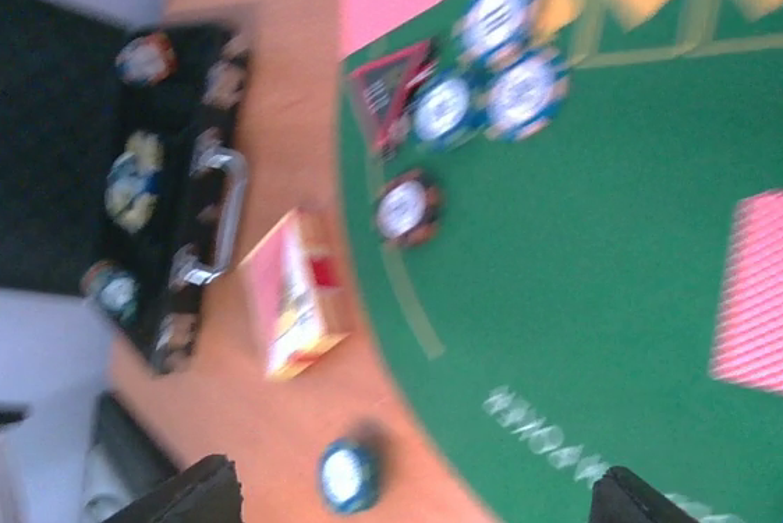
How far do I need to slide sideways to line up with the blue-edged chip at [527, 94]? 4.6 cm to the right
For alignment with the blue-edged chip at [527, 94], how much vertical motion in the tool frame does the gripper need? 4.9 cm up
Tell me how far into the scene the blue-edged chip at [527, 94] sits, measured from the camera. about 24.4 cm
